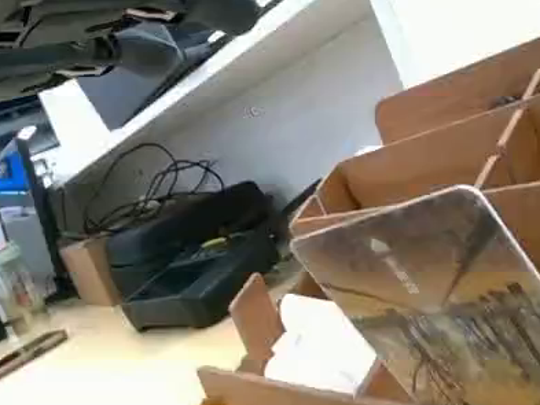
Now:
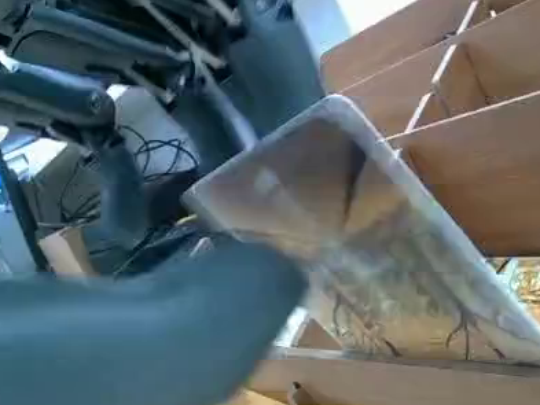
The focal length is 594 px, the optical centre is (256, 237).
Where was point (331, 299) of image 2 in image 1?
[415, 359]
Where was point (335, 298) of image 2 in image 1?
[420, 358]
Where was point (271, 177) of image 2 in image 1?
[380, 246]
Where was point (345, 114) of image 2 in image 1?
[472, 202]
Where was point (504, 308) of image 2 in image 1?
out of view
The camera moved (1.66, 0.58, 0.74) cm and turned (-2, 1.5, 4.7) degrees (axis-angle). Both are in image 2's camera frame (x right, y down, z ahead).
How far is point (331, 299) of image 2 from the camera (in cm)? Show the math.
Same point in image 1: (415, 359)
Lens distortion: small
Corrected for the turn = (415, 359) rotated by (2, -1.5, -4.7) degrees = (406, 324)
Parallax in x = 406 − 331 = 75 px
Pixels from centre = 406 − 256 = 150 px
Depth = (focal length × move right − pixels from centre × move ahead) ÷ parallax = (594 × 1.66 − 150 × 0.74) ÷ 75 = (986.04 − 111) ÷ 75 = 875.04 ÷ 75 = 11.7 cm
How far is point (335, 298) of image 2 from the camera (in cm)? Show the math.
Same point in image 1: (420, 358)
Lens distortion: small
Corrected for the turn = (420, 358) rotated by (2, -1.5, -4.7) degrees = (411, 323)
Parallax in x = 411 − 335 = 76 px
Pixels from centre = 411 − 256 = 155 px
Depth = (focal length × move right − pixels from centre × move ahead) ÷ parallax = (594 × 1.66 − 155 × 0.74) ÷ 76 = (986.04 − 114.7) ÷ 76 = 871.34 ÷ 76 = 11.5 cm
